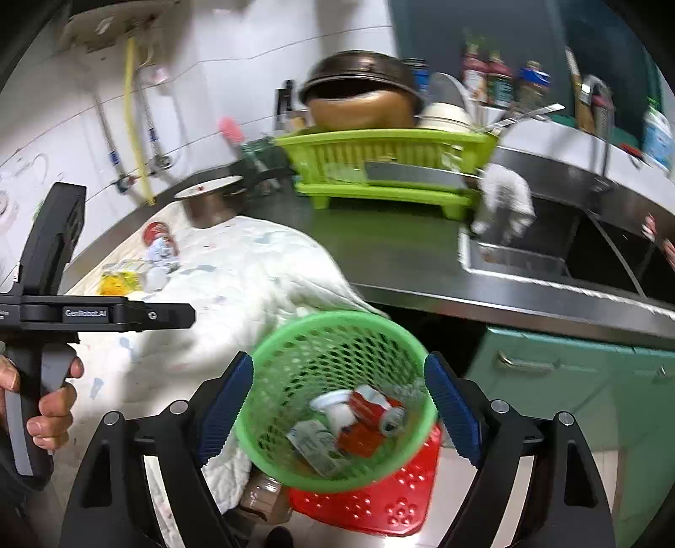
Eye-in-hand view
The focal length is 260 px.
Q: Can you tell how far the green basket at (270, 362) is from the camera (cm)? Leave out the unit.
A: 38.3
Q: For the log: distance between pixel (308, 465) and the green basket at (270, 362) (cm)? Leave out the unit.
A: 19.7
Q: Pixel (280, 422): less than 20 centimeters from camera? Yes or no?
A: No.
